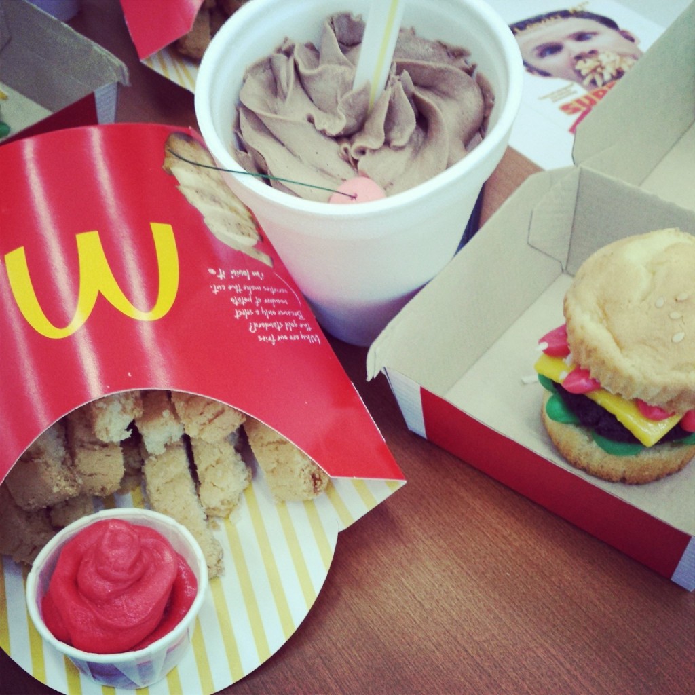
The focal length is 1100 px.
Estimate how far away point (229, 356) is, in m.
0.296
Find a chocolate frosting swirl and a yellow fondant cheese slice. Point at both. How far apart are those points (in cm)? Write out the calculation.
Chocolate frosting swirl: at (341, 121), depth ≈ 31.0 cm
Yellow fondant cheese slice: at (612, 404), depth ≈ 30.5 cm
Gap in the image plane ≈ 11.0 cm
Depth gap = 31.0 - 30.5 = 0.5 cm
Total distance = √(gap in the image plane² + depth gap²) = √(11.0² + 0.5²) = 11.0 cm
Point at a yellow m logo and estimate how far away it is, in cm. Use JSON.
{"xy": [95, 282], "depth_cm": 29.5}
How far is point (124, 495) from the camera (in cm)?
32.3
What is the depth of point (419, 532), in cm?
31.3
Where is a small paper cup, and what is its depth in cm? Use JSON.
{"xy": [125, 661], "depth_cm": 27.1}
